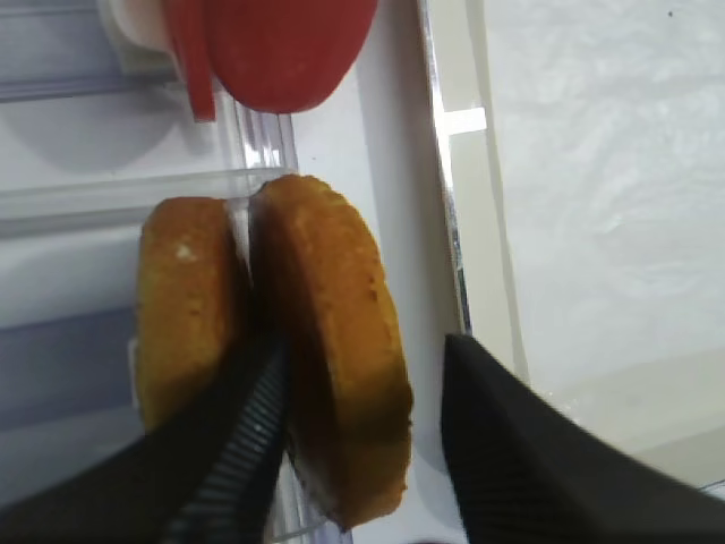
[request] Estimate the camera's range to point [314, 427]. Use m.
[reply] 0.118
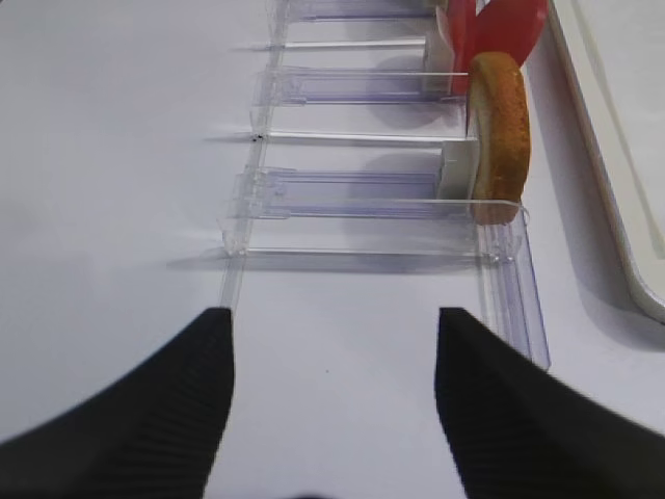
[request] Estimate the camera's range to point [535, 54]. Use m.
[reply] 0.423
